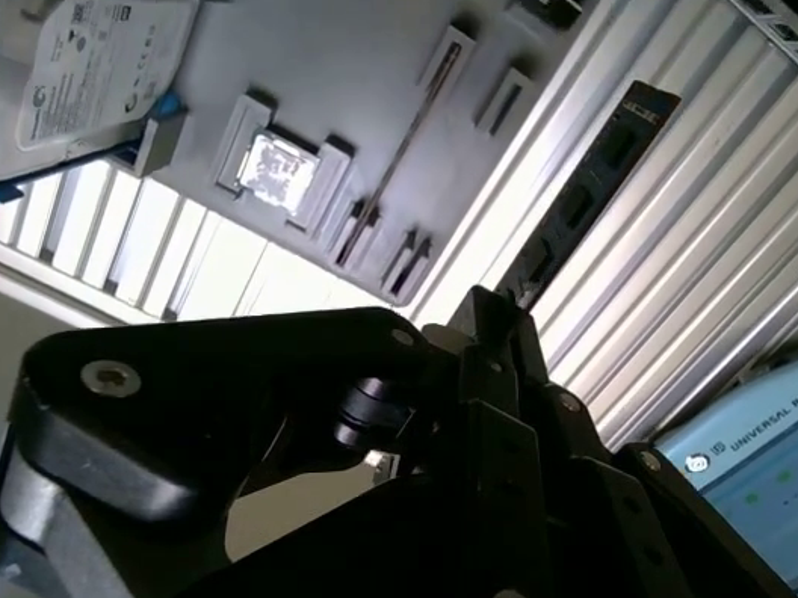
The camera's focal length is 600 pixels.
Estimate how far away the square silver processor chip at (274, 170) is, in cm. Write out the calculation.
True span ≈ 3.6 cm
Endpoints: (246, 156), (307, 187)
Span in the image = √((307 − 246)² + (187 − 156)²) = 68 px
Distance from the camera = focal length × true span ÷ span in the image = 600 × 3.6 ÷ 68 = 31.8 cm
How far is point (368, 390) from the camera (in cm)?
10.1
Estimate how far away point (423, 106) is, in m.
0.32
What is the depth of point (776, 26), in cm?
28.8
